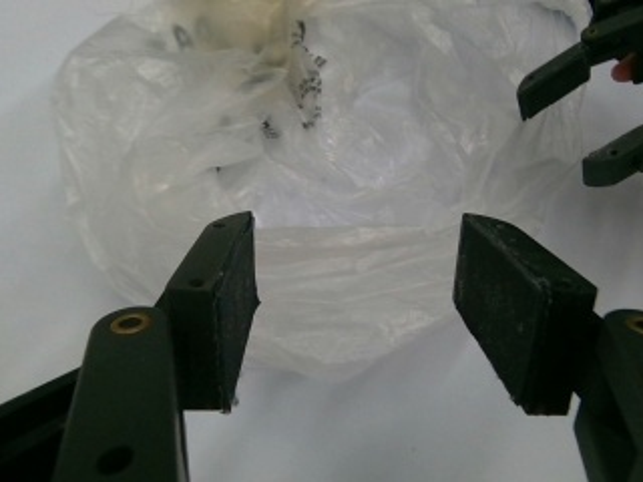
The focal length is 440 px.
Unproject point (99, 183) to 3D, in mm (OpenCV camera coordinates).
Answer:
(-86, -22, 167)

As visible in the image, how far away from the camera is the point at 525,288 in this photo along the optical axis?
3.04 inches

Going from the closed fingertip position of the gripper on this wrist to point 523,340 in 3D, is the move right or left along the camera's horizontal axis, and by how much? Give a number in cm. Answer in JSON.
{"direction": "right", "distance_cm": 2.8}

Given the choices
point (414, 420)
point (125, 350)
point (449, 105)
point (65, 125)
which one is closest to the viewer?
point (125, 350)

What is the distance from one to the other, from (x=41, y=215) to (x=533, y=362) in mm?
208

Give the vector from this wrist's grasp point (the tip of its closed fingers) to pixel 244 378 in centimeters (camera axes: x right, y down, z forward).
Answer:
(-4.2, 5.9, 8.0)

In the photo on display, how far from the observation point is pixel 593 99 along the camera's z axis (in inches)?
13.93

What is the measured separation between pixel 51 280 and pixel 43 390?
0.468 feet

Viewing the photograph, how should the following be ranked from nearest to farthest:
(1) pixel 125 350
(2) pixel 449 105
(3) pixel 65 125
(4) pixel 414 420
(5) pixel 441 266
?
(1) pixel 125 350 < (3) pixel 65 125 < (4) pixel 414 420 < (5) pixel 441 266 < (2) pixel 449 105

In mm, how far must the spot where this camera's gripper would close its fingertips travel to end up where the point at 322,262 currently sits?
115

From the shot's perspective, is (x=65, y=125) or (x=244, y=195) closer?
(x=65, y=125)

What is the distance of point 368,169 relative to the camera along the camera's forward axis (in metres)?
0.260

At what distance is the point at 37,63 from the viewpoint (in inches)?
9.08

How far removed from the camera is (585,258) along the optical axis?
279mm

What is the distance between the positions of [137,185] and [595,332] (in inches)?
5.77

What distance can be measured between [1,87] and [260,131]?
13.4 centimetres

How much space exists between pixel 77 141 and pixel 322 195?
0.402 ft

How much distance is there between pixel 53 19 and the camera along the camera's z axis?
0.808 feet

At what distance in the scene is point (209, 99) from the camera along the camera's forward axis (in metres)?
0.191

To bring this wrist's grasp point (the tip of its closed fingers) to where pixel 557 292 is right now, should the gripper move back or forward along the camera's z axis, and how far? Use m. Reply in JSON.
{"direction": "back", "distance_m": 0.040}

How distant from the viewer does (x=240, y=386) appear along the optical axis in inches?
7.46

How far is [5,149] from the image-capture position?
0.205 m

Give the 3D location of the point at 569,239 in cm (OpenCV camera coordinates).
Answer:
(15.9, -0.1, 28.2)

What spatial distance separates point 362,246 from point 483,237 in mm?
143

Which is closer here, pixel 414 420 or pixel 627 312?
pixel 627 312

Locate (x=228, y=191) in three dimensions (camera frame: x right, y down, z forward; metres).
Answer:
(-0.049, -0.026, 0.226)

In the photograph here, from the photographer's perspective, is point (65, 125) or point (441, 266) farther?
point (441, 266)
